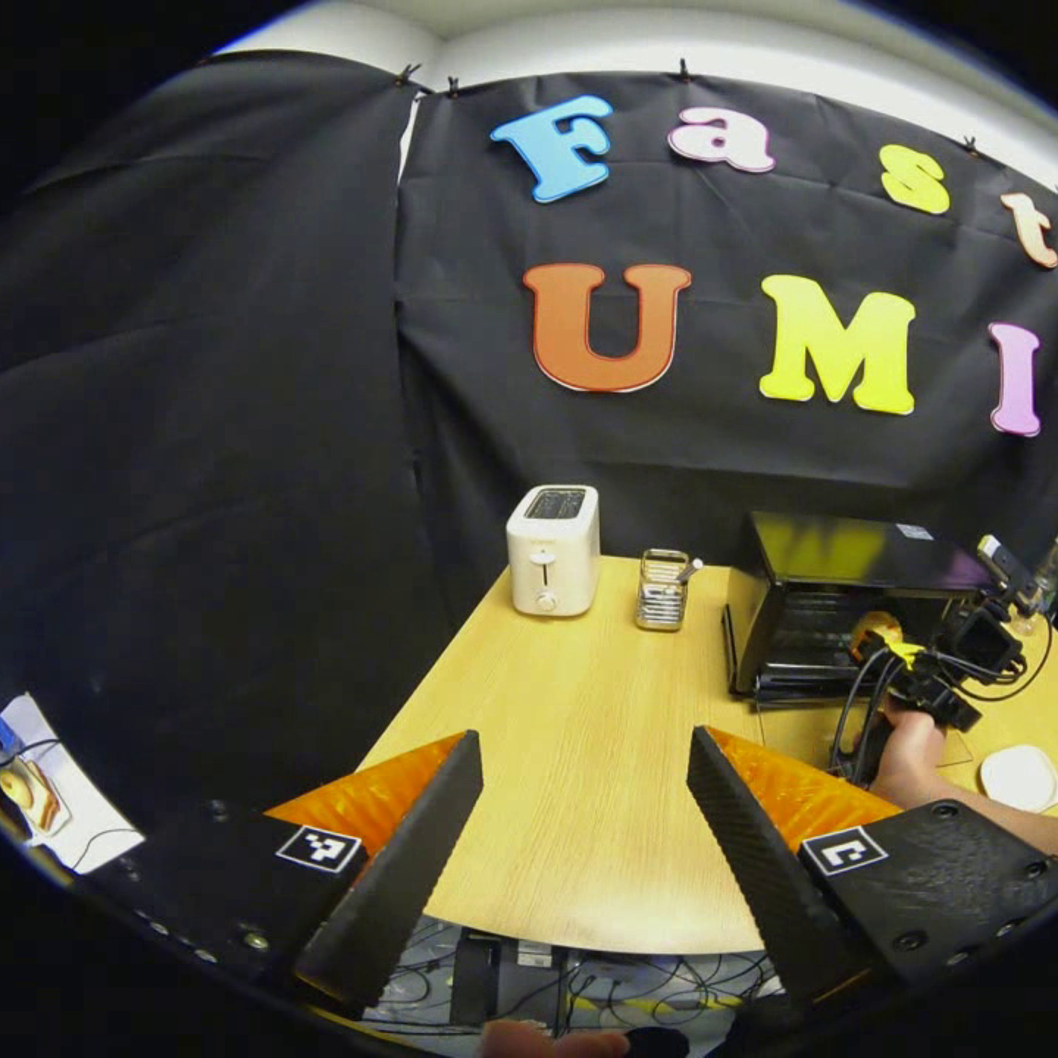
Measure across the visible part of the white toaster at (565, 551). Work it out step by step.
Physical size ≈ 12.3 cm
Edges: (509, 551), (598, 551)
Size in pixels = 598 − 509 = 89 px
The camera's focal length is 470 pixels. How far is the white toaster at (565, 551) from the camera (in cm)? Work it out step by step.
Distance from the camera = focal length × physical size / size in pixels = 470 × 12.3 / 89 = 65.0 cm
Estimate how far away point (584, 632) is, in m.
0.64
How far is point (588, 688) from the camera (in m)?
0.53
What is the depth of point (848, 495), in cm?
84.4
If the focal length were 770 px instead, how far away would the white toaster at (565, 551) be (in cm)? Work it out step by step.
Distance from the camera = focal length × physical size / size in pixels = 770 × 12.3 / 89 = 106.4 cm
